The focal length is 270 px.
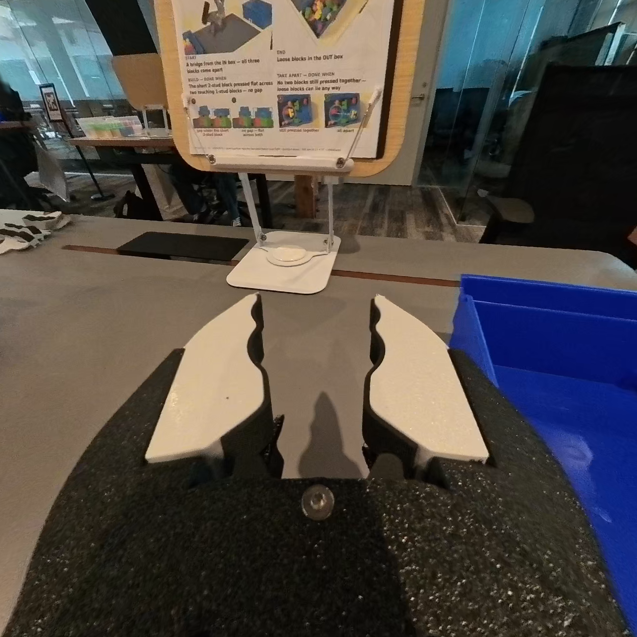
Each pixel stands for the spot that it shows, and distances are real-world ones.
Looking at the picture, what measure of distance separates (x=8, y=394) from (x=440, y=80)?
154.32 inches

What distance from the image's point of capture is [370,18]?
1.006 feet

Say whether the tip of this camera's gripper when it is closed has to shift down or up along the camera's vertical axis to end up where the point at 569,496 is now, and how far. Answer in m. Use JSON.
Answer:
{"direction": "down", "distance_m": 0.045}

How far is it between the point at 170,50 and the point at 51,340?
41.8cm

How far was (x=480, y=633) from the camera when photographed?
1.40 inches

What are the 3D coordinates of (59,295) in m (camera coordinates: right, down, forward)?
(-0.407, -0.036, 0.421)

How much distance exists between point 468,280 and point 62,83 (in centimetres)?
585.6

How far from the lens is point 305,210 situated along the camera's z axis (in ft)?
8.332

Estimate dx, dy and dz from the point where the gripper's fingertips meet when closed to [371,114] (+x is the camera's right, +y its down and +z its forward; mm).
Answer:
(67, -250, 197)

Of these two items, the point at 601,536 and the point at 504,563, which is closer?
the point at 504,563

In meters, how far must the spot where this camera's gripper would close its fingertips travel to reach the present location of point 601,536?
0.252

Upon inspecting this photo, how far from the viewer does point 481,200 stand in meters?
2.695

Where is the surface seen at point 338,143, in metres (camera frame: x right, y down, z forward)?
(0.027, -0.236, 0.360)

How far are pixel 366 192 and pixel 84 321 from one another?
3.416m

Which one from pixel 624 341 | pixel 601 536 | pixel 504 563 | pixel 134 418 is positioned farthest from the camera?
pixel 624 341

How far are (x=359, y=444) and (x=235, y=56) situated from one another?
1.605ft

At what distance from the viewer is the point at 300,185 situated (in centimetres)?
241.2

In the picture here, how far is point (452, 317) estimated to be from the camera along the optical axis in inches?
14.37

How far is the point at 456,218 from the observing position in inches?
98.51

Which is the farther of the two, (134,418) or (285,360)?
(285,360)

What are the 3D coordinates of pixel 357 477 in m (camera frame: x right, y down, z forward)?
(0.032, 0.127, 0.214)

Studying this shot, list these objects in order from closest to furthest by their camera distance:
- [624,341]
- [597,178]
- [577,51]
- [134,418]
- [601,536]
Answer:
[134,418], [601,536], [624,341], [597,178], [577,51]

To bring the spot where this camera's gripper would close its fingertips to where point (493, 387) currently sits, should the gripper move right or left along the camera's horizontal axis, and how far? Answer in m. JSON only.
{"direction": "right", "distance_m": 0.050}

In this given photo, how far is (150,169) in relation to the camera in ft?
7.722

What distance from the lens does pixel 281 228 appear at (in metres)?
2.425

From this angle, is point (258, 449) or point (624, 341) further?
point (624, 341)

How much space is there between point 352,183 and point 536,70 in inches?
81.63
